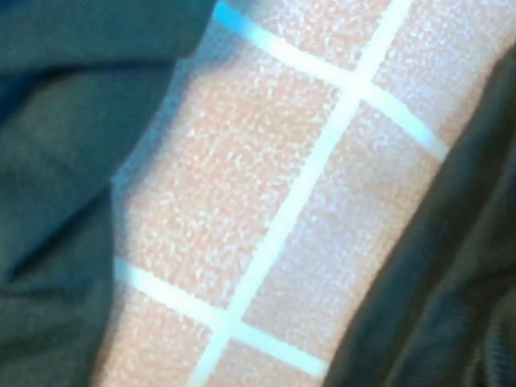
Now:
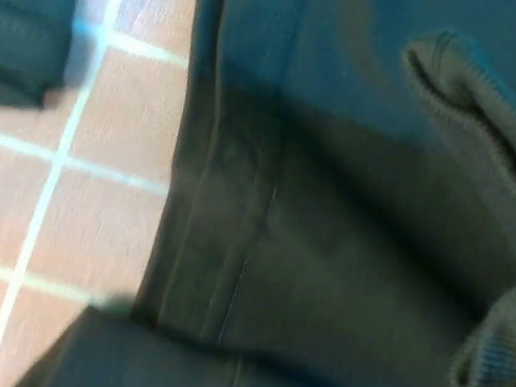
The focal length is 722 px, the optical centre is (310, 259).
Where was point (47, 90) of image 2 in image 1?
out of view
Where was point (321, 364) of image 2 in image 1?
out of view
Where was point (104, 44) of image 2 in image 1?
out of view
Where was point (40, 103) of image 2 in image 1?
out of view
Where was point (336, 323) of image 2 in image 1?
out of view
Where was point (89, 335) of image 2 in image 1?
out of view
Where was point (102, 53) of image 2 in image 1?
out of view
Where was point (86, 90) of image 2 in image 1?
out of view
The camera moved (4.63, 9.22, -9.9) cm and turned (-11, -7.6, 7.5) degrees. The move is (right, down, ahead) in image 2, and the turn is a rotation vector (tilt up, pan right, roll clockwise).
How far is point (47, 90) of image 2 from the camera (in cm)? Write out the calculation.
Match in image 1: out of view, so can't triangulate
Depth by eye ≈ 20.2 cm
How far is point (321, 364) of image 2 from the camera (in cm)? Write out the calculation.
Match in image 1: out of view, so can't triangulate
Depth by eye ≈ 23.1 cm
